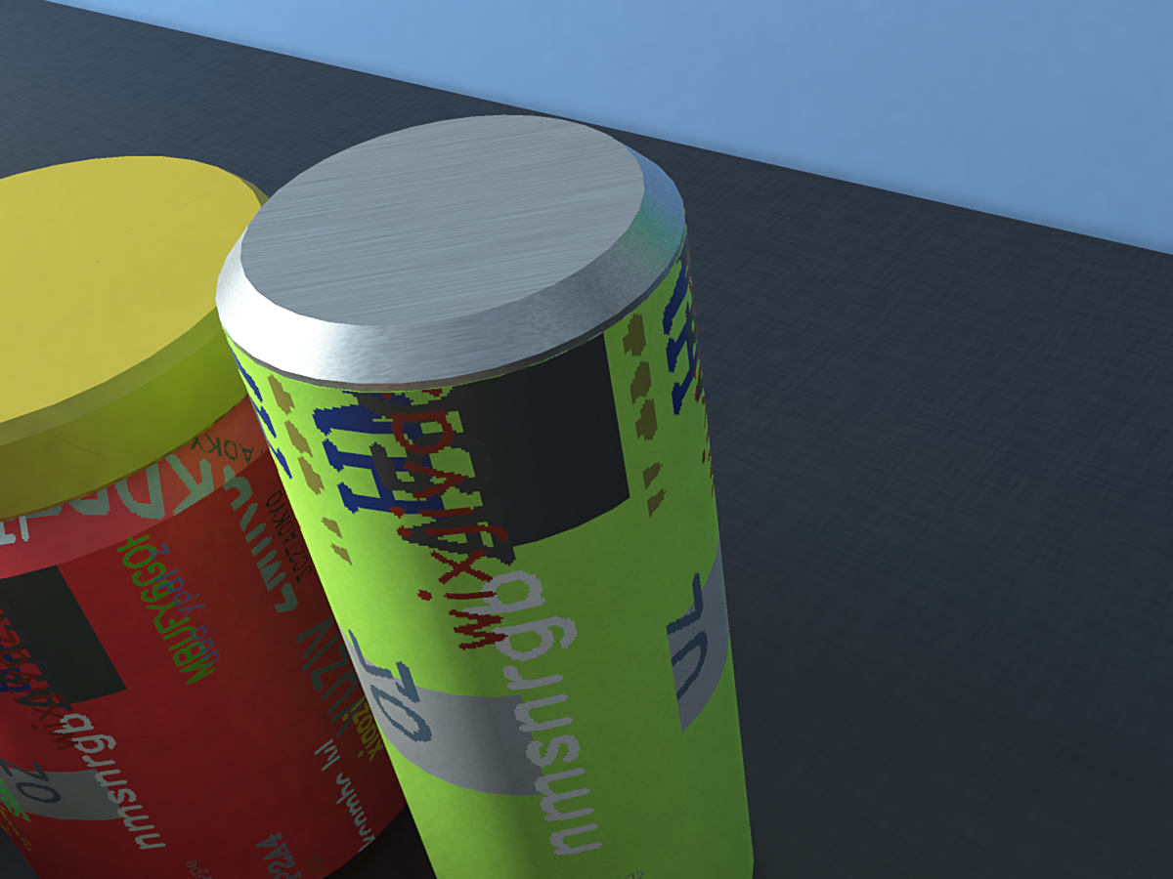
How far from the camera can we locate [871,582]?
27.0cm

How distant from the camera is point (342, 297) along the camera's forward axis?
12.9 centimetres

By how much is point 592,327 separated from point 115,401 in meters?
0.072

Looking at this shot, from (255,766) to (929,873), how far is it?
114 mm

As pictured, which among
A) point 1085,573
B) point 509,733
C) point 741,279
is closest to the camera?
point 509,733

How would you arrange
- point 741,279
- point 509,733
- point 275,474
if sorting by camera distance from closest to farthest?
point 509,733
point 275,474
point 741,279

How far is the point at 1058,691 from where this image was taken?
242 mm

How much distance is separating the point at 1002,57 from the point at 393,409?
0.289m

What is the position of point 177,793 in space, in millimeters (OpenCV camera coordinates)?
(-64, 56, 201)

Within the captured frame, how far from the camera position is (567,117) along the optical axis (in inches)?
19.05

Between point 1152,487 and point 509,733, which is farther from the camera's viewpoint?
point 1152,487

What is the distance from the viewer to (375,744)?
0.731 ft

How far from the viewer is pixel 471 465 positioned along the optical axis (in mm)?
130

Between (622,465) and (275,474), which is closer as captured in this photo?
(622,465)

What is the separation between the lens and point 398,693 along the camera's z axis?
16.0cm

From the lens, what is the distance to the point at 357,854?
23.6cm

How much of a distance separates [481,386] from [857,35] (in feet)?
0.982

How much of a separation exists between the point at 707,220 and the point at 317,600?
22.9 cm

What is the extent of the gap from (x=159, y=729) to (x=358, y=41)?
40.6 cm

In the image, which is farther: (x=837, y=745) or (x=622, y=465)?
(x=837, y=745)

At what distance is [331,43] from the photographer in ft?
1.803

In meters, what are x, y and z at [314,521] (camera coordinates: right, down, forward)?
(-0.031, 0.009, 0.146)

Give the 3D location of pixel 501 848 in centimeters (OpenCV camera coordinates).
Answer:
(-1.2, 5.6, 17.5)
